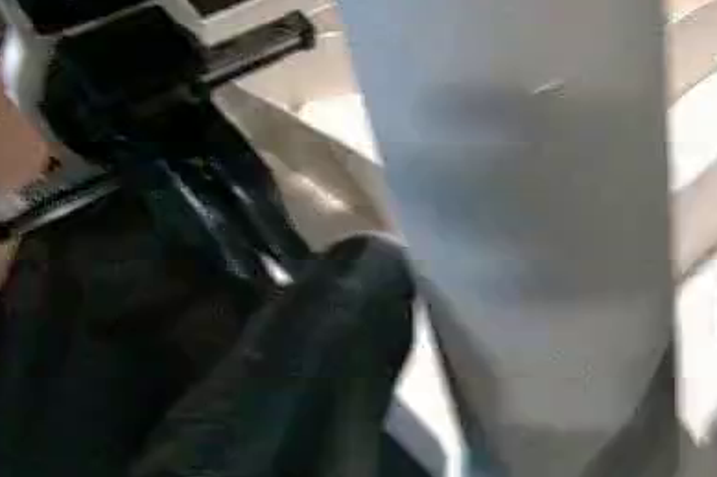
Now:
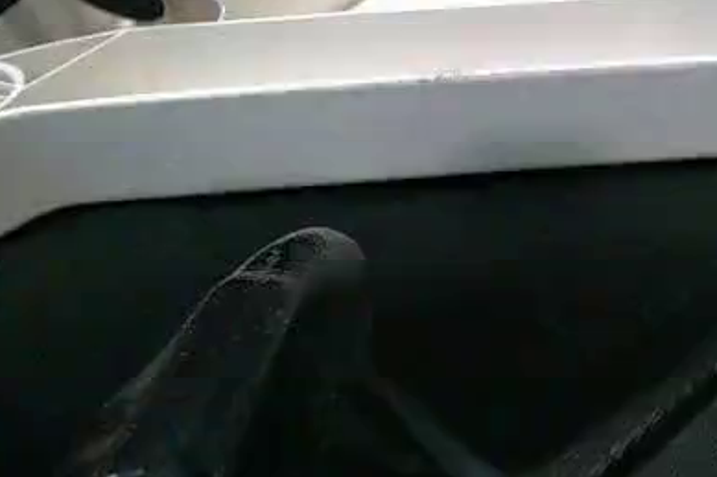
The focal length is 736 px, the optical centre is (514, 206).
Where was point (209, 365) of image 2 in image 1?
on the gripper
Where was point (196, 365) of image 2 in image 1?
on the gripper
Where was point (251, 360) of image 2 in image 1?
on the gripper
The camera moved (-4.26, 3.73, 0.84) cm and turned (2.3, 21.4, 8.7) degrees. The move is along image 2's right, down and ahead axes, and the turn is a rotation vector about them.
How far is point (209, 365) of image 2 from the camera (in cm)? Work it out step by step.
Same point in image 1: it moves with the camera, so can't triangulate
Estimated depth ≈ 7.0 cm
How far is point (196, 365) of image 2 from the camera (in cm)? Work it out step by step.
Same point in image 1: it moves with the camera, so can't triangulate
Estimated depth ≈ 7.0 cm
